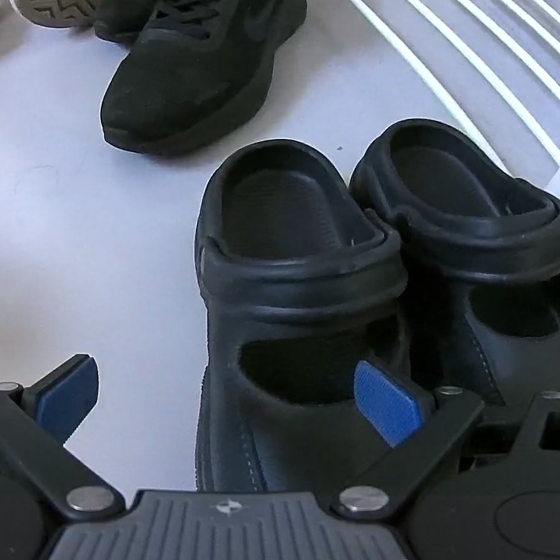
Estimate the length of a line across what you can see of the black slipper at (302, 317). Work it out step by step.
Actual span ≈ 8.9 cm
Edge pixels: (207, 318), (399, 317)
Apparent span = √((399 − 207)² + (318 − 317)²) = 192 px
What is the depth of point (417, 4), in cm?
38.9
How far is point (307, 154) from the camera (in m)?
0.276
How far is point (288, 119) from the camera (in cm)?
36.9
